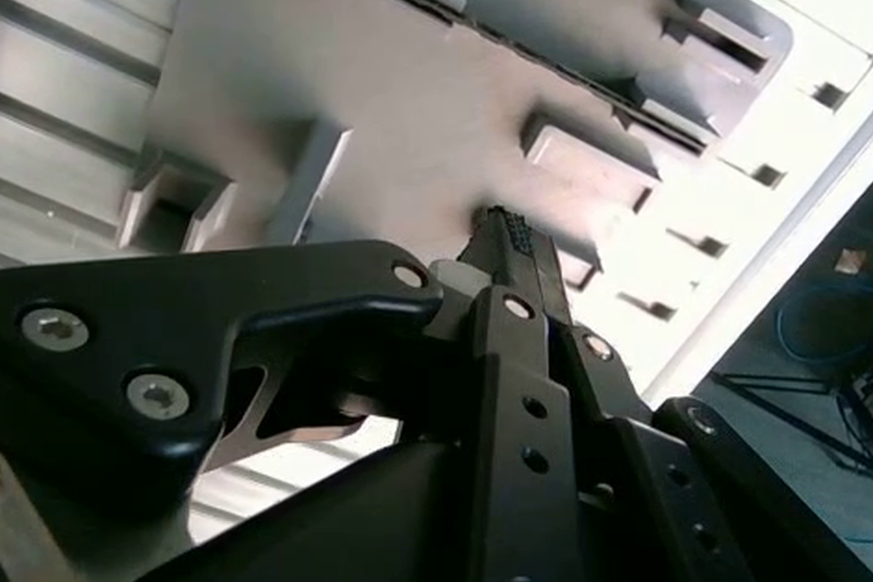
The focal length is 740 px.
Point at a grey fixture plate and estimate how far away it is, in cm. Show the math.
Position in the image: (291, 41)
Endpoints: (165, 62), (781, 62)
Size in pixels = 781 − 165 = 616 px
Real size ≈ 23.3 cm
Distance from the camera = focal length × real size ÷ size in pixels = 740 × 23.3 ÷ 616 = 28.0 cm
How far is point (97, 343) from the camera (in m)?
0.077
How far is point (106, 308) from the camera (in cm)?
8.2
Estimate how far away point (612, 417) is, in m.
0.106
